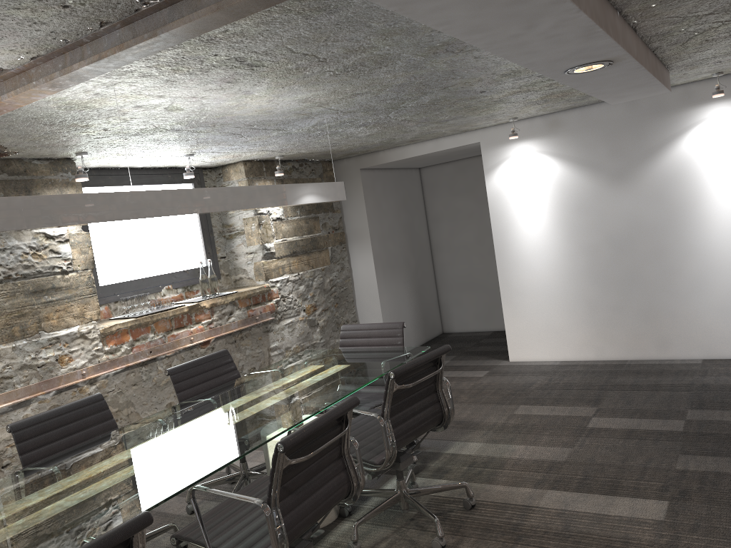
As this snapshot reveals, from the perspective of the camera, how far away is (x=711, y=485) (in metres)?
3.00

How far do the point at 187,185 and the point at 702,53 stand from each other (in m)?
3.86

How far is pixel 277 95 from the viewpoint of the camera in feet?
10.1

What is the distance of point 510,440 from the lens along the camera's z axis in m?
3.94

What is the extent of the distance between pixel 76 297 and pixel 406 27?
9.03ft

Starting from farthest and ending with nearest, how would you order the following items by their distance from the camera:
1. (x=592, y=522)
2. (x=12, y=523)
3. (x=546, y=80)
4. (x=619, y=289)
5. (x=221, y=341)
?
(x=619, y=289), (x=221, y=341), (x=546, y=80), (x=592, y=522), (x=12, y=523)

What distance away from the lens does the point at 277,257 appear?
221 inches

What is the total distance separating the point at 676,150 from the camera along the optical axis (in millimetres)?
4908

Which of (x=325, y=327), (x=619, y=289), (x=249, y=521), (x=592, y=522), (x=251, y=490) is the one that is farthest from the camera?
(x=325, y=327)

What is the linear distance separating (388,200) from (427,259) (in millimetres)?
1035

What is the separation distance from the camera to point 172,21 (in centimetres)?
173

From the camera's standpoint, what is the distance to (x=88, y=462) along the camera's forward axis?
249cm

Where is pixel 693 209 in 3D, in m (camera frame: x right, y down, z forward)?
(2.54, -0.50, 4.91)

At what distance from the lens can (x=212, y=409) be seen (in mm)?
3005

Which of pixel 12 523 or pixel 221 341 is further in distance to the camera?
pixel 221 341

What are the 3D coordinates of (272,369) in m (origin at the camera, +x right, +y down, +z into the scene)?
(-0.55, 0.56, 3.72)

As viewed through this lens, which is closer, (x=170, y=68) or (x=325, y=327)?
(x=170, y=68)

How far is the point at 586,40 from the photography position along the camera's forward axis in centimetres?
231

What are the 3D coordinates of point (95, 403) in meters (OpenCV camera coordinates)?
(-1.33, 0.64, 3.12)

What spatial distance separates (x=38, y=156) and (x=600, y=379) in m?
4.22

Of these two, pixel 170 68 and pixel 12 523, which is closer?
pixel 12 523

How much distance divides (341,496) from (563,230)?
3731 millimetres

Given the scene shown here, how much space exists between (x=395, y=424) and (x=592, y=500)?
1.05 metres
